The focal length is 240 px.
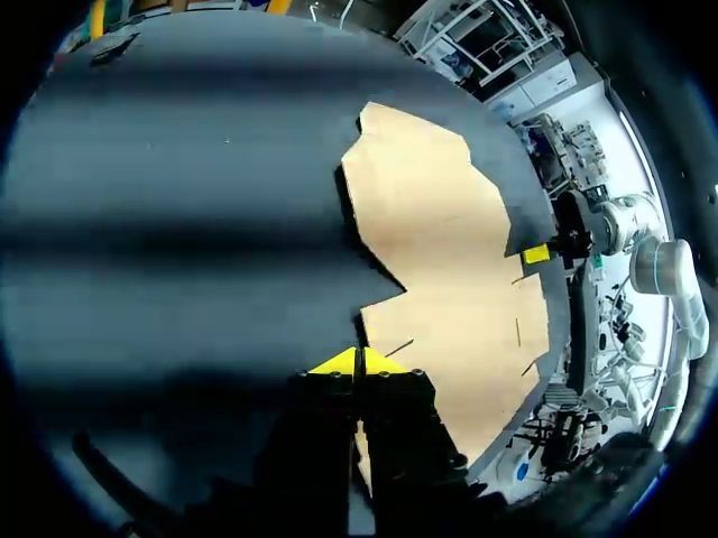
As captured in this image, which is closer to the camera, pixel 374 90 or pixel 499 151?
pixel 374 90

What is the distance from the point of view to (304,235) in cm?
14.2

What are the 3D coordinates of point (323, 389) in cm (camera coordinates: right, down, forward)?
(-1.3, 4.4, 7.3)

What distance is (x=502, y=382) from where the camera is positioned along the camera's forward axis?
0.220 m

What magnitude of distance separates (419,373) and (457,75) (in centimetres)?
343.3

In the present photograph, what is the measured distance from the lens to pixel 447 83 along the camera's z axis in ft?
1.174

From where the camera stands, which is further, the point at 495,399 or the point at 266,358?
the point at 495,399

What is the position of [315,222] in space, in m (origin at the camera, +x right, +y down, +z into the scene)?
(-0.029, -0.026, 0.148)

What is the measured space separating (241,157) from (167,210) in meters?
0.059

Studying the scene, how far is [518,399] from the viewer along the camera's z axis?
235 mm

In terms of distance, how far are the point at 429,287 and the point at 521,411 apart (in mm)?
293

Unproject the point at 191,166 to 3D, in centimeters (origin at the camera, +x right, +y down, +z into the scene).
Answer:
(-10.6, -6.0, 11.0)

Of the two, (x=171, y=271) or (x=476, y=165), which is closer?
(x=171, y=271)

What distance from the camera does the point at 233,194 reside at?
12.3 cm

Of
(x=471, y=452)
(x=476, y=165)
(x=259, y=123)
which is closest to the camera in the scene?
(x=259, y=123)

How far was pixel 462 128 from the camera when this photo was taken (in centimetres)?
31.1

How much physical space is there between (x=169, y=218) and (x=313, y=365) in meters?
0.120

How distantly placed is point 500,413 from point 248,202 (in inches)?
13.24

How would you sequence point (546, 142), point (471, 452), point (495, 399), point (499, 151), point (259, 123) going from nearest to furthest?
1. point (259, 123)
2. point (471, 452)
3. point (495, 399)
4. point (499, 151)
5. point (546, 142)

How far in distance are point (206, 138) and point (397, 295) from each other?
0.175 metres

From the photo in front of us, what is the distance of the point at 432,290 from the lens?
18.4 cm

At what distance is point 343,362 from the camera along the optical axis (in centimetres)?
9.1

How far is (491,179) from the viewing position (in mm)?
312
